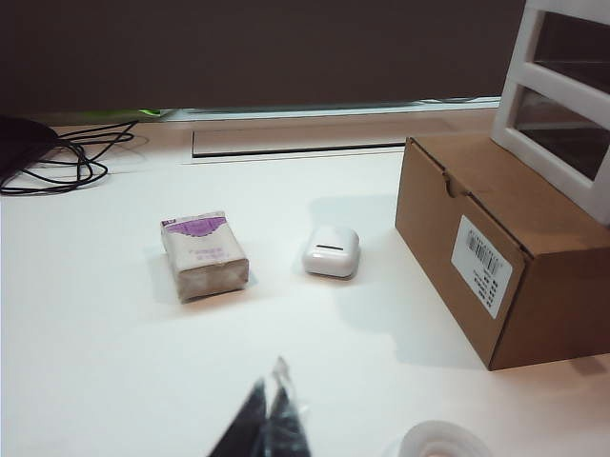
**Question:** Which is at less depth: pixel x=248, y=216 or pixel x=255, y=407?
**Answer:** pixel x=255, y=407

**Question:** What depth does the camera see pixel x=592, y=407 at? I need it in mm.
**Answer:** 255 mm

**Question:** Tell me how far it is between pixel x=255, y=407 and pixel x=248, y=216. I need it in mm.
**Answer:** 341 mm

